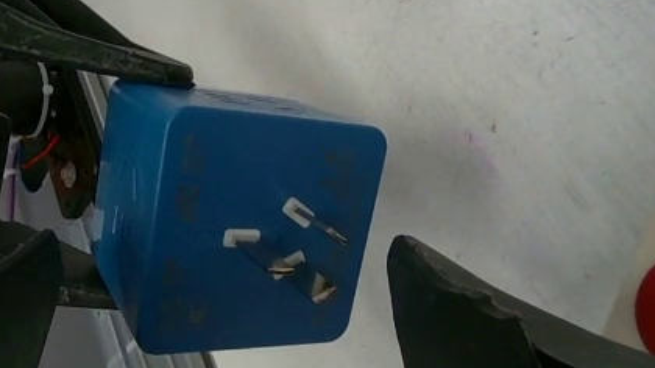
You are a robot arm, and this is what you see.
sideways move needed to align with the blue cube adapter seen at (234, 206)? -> Probably 3 millimetres to the right.
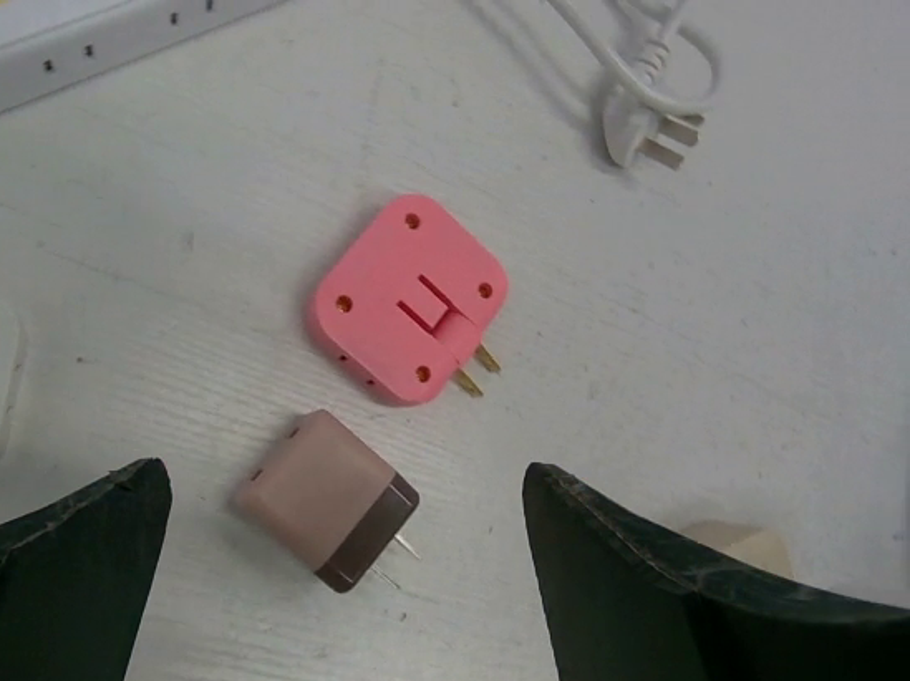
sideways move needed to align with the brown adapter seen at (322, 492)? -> Probably 8 millimetres to the left.
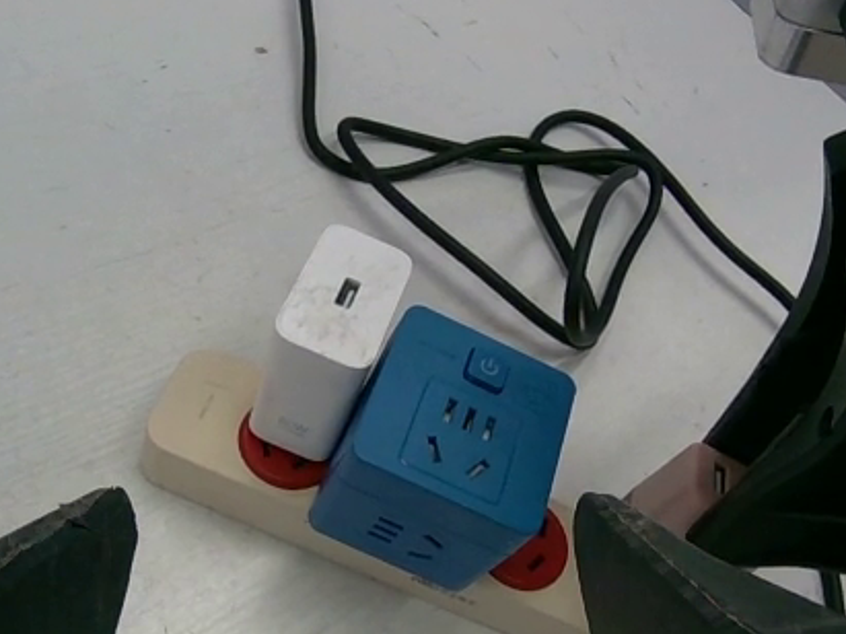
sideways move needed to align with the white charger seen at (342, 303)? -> Probably 7 millimetres to the left.
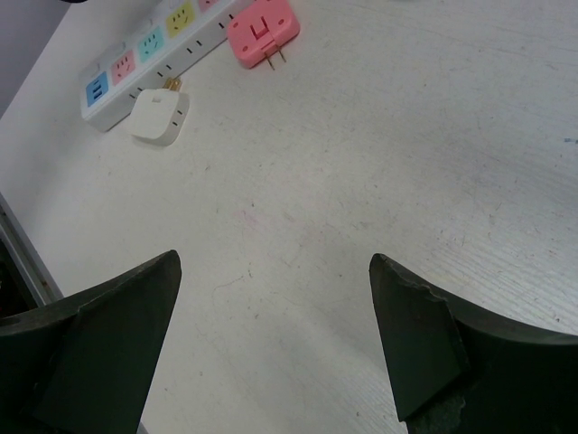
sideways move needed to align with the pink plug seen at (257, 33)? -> Probably 24 millimetres to the left.
